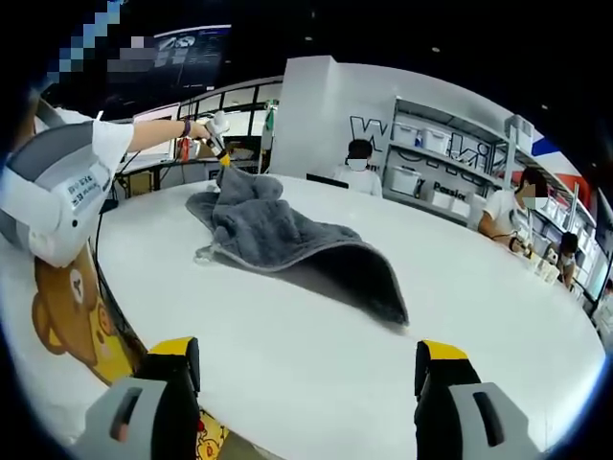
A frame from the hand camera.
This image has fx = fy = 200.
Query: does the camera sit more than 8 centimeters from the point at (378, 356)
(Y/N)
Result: Y
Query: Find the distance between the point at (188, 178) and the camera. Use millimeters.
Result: approx. 1880 millimeters
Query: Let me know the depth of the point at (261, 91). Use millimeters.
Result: approx. 3116 millimeters
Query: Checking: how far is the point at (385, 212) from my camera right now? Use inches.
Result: approx. 30.6 inches
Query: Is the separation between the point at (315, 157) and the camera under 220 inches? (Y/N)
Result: Y
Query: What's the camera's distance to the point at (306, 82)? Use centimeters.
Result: approx. 236.1 centimeters
